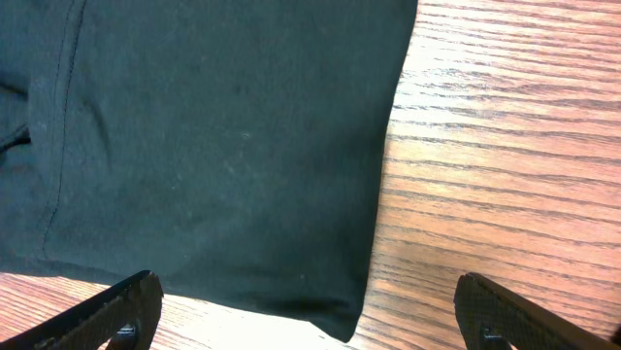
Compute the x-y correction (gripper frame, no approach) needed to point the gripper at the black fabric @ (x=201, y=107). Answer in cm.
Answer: left by 6.5 centimeters and up by 2.9 centimeters
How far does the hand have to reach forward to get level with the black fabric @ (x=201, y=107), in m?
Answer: approximately 0.116 meters
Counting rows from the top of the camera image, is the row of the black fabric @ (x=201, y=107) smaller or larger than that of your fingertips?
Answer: smaller
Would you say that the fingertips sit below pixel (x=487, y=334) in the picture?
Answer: no
